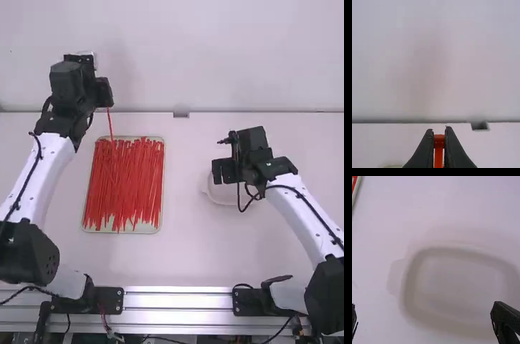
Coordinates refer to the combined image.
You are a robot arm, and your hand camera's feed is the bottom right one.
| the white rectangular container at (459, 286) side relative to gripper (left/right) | right |
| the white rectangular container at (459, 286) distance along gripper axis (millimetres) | 141 |
